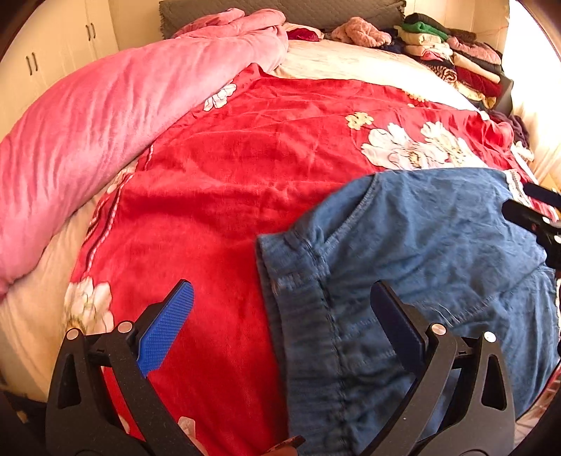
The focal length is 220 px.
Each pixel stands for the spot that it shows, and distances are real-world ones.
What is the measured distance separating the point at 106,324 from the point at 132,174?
17.5cm

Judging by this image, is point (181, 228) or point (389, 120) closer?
point (181, 228)

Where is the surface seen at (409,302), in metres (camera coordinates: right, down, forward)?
(0.099, 0.060, 0.136)

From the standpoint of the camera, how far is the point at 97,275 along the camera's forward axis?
0.16m

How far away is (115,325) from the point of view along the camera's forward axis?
5.22 inches

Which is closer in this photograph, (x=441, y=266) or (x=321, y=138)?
(x=441, y=266)

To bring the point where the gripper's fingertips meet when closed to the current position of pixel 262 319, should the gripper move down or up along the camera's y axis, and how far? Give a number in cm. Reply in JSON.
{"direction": "down", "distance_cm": 3.4}

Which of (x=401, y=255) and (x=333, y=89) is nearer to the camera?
(x=401, y=255)

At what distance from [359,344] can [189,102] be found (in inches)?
16.34

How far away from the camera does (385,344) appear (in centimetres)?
11.5

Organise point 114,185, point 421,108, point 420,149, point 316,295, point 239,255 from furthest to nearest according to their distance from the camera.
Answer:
point 421,108 → point 420,149 → point 114,185 → point 239,255 → point 316,295

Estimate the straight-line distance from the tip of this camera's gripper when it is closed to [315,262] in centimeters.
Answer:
3.9

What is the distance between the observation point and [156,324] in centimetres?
6.9

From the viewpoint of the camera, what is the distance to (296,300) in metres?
0.14

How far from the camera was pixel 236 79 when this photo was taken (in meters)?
0.38

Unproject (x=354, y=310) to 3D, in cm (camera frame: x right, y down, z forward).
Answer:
(5.1, 6.0, 13.4)

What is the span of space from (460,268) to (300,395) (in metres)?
0.18

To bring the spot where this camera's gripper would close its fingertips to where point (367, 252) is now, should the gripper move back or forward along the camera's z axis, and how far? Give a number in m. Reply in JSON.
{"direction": "forward", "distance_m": 0.030}

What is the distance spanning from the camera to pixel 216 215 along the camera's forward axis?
201mm

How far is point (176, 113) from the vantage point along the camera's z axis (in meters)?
0.31

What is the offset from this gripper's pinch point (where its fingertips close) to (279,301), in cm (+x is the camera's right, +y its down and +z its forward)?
(0.0, 2.0, 1.7)

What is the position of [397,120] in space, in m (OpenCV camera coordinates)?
(0.183, -0.162, 0.275)

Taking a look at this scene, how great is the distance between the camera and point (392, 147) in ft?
0.81

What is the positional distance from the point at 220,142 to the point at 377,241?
20.1 centimetres

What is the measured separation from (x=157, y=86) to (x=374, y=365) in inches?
17.08

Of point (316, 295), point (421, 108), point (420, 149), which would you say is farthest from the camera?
point (421, 108)

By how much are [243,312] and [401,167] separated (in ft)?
0.77
